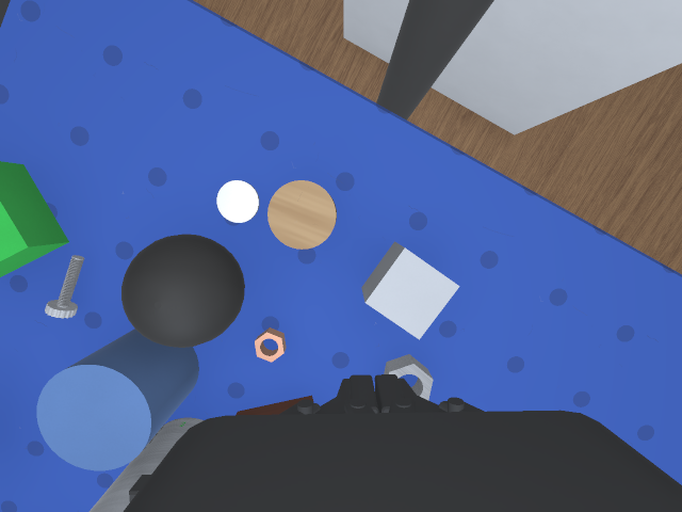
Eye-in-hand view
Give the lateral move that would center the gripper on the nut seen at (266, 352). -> Left: 5.6 cm
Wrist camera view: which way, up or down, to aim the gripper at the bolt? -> Up
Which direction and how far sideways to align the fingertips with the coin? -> Left: 7.0 cm
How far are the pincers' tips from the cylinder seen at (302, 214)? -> 9.7 cm
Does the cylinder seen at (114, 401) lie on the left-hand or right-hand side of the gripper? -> Left
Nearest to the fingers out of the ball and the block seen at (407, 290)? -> The block
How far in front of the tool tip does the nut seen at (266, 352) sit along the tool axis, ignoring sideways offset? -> 8.2 cm
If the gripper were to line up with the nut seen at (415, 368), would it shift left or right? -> Right
